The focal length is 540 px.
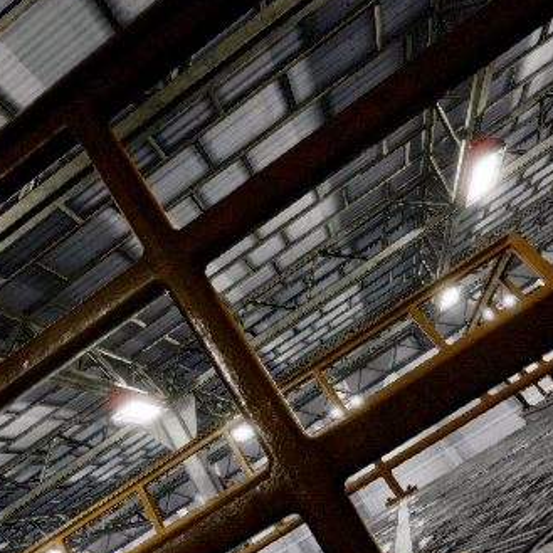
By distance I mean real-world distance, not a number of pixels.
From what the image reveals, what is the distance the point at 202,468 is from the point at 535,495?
35.2ft

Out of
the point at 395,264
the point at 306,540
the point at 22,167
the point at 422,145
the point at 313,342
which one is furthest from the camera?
the point at 306,540

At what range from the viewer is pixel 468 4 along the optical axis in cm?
739

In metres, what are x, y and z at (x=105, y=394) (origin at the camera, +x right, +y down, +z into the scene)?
(-3.15, 2.16, 9.35)

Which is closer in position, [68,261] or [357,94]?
[68,261]

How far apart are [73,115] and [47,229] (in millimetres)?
6247

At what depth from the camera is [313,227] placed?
11.6 m

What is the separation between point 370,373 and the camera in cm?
2635

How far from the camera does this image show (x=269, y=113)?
7.85 m

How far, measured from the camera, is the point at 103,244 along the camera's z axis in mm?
7903

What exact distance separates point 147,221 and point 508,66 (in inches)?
441

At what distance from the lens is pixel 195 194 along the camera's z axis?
829 centimetres

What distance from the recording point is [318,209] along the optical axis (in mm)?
11091

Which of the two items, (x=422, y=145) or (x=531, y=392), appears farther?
(x=531, y=392)

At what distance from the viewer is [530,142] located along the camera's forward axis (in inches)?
584

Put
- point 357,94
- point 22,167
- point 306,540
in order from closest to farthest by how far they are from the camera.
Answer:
point 22,167
point 357,94
point 306,540

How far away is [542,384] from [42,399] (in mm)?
21489

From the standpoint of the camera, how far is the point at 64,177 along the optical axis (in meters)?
4.99

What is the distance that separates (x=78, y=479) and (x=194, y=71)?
51.2 ft

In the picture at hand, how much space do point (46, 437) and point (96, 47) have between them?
10.1 metres

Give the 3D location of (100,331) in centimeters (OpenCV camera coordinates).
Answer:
(-38, 12, 110)

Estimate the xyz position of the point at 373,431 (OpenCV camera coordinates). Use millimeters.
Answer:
(153, 256, 908)

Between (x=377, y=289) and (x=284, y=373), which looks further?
(x=284, y=373)
